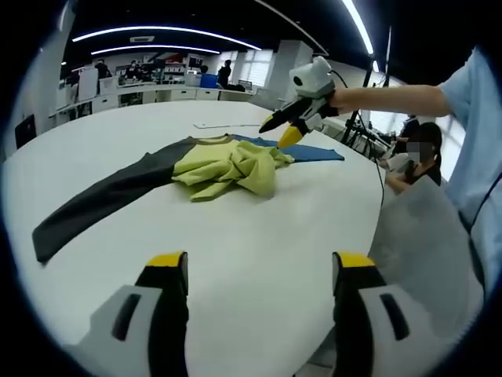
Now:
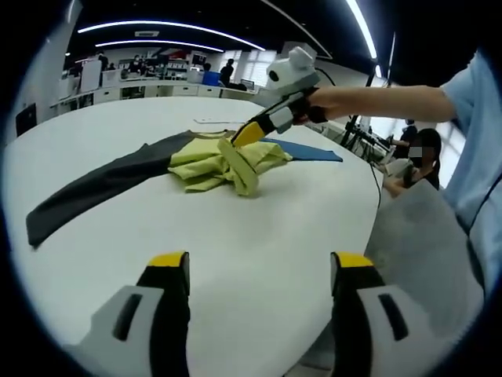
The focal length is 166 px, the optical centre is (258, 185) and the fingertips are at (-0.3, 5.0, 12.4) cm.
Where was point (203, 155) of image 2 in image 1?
[206, 161]
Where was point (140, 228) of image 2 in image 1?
[148, 239]
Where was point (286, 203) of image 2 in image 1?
[291, 205]
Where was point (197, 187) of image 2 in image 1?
[203, 194]
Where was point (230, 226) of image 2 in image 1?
[237, 231]
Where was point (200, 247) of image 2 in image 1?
[203, 253]
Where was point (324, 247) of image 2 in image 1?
[328, 246]
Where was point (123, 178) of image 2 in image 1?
[127, 190]
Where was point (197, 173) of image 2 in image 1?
[202, 179]
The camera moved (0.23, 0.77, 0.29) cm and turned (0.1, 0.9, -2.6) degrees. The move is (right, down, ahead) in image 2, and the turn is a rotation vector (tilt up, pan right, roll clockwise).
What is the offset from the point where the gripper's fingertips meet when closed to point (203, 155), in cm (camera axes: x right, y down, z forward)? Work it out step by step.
Match in image 1: (206, 161)
Lens distortion: small
Without the rotation = (206, 161) rotated by (-0.1, -0.9, 2.6) degrees = (204, 159)
Parallax in y = 159 - 155 = 4 px, too small to triangulate
Depth by eye ~ 28.4 cm
Right of the camera ~ -9.9 cm
Down from the camera ~ -5.4 cm
Offset = (right, down, depth) - fingertips = (-9.9, -5.4, 28.4) - (-0.3, 5.0, 12.4) = (-9.6, -10.4, 16.0) cm
Would the fingertips close on that exact spot? no
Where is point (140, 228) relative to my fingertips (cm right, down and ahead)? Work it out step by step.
Match in image 1: (148, 239)
Lens distortion: too large to triangulate
Depth by eye ~ 15.8 cm
Right of the camera ~ -14.2 cm
Down from the camera ~ 5.2 cm
Offset = (right, down, depth) - fingertips = (-14.2, 5.2, 15.8) - (-0.3, 5.0, 12.4) = (-13.9, 0.2, 3.4) cm
Would the fingertips close on that exact spot? no
